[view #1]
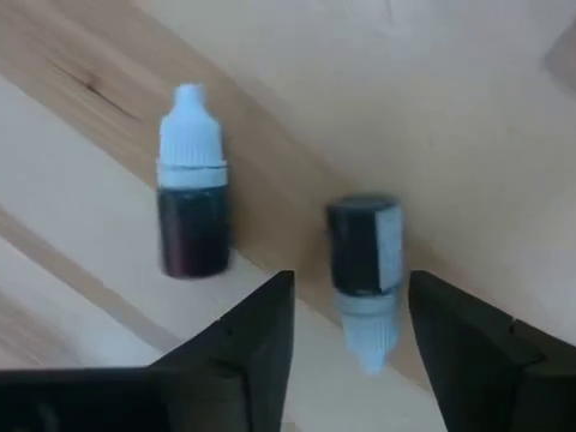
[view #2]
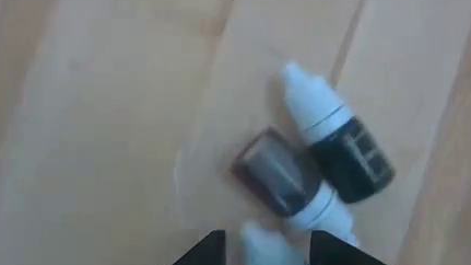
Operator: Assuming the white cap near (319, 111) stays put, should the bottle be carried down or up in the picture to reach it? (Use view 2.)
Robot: up
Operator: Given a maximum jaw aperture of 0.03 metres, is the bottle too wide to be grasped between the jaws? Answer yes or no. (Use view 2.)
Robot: no
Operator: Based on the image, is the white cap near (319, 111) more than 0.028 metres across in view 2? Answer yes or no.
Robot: no
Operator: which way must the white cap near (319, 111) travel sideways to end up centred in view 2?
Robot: left
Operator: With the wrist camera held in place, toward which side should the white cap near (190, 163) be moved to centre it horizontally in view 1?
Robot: right
